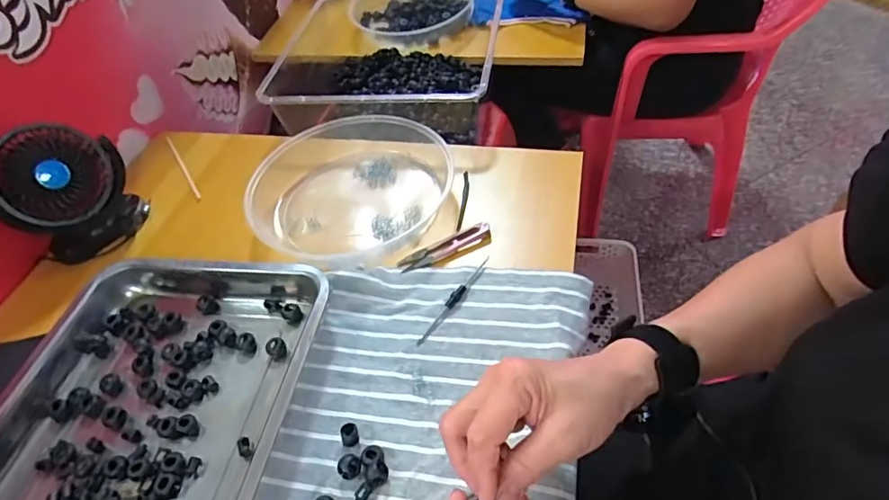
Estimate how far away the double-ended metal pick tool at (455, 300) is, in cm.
49.4
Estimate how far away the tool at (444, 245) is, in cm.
53.6
